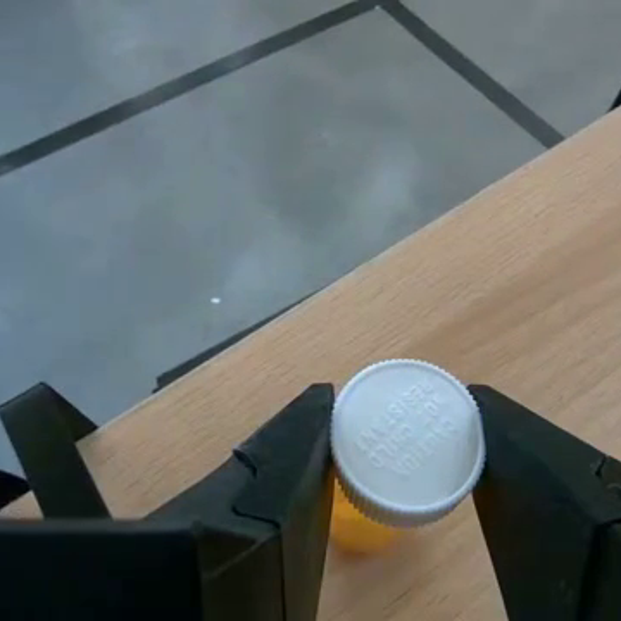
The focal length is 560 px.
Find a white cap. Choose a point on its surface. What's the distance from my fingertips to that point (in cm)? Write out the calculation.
Where the fingertips would meet: pixel (410, 413), depth ≈ 11.0 cm
White cap: pixel (407, 423), depth ≈ 9.3 cm
Ahead = object depth - fingertip depth = 9.3 - 11.0 = -1.7 cm
Right of the fingertips ≈ -0.2 cm
Down from the fingertips ≈ -0.1 cm
Total distance = √(ahead² + right² + down²) = √((-1.7)² + (-0.2)² + (-0.1)²) = 1.7 cm
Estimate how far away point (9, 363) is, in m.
1.216
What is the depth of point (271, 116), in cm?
157.1
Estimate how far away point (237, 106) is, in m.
1.590
